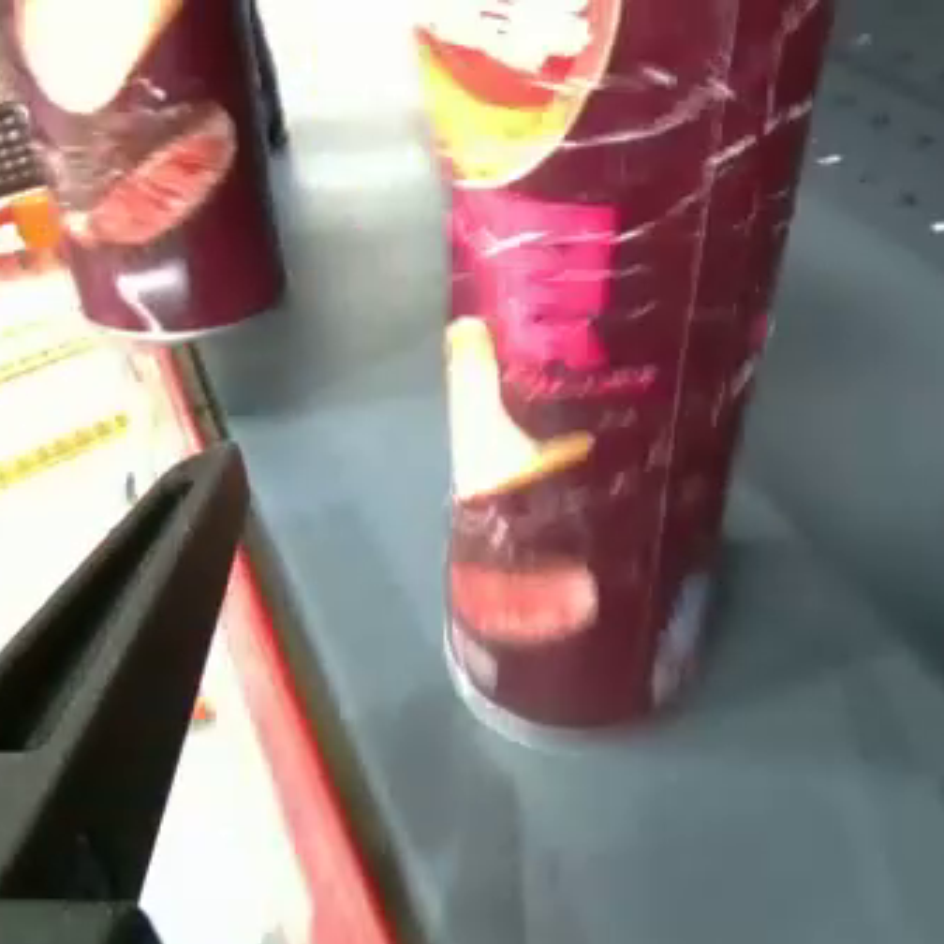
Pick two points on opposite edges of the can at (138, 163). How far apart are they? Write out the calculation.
Physical span ≈ 5.8 cm
Edges: (46, 175), (261, 148)
Span in the image = √((261 - 46)² + (175 - 148)²) = 217 px
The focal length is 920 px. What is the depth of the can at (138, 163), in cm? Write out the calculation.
Depth = focal length × physical span / span in the image = 920 × 5.8 / 217 = 24.6 cm
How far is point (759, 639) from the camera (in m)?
0.247
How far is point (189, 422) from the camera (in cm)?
30.6
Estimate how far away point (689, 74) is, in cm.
12.3
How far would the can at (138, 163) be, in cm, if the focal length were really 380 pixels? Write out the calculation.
Depth = focal length × physical span / span in the image = 380 × 5.8 / 217 = 10.2 cm
